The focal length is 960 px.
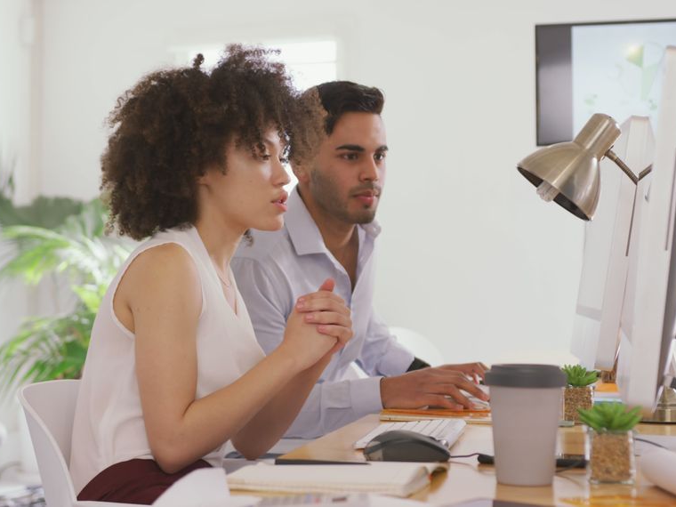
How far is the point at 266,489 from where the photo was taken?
1.05 meters

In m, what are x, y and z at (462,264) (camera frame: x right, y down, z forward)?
(0.65, 0.06, 5.07)

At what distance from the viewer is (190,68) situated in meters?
1.73

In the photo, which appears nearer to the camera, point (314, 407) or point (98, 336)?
point (98, 336)

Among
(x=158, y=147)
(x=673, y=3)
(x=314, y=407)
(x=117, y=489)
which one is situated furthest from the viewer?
(x=673, y=3)

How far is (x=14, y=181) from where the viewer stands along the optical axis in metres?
5.35

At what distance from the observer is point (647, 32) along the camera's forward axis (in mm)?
4918

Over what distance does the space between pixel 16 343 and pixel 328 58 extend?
223 cm

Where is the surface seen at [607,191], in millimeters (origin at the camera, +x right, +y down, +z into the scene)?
(486, -112, 1748)

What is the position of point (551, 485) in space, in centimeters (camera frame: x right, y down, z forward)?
(24, 26, 109)

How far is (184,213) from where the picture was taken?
1.70 metres

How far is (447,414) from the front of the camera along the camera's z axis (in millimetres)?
1810

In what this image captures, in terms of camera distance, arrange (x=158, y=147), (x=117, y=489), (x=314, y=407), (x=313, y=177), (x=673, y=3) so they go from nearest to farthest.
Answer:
(x=117, y=489) < (x=158, y=147) < (x=314, y=407) < (x=313, y=177) < (x=673, y=3)

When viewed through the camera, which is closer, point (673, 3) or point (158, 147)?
point (158, 147)

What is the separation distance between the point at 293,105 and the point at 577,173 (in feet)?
1.93

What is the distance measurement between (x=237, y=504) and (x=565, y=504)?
1.11 ft

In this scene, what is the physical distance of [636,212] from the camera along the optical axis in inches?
62.2

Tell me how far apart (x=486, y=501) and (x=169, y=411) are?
558 millimetres

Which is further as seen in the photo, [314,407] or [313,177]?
[313,177]

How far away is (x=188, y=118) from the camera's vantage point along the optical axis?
5.50ft

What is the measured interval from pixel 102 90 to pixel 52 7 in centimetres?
60

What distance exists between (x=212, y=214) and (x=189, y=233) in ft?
0.20

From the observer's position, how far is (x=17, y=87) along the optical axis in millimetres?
5401
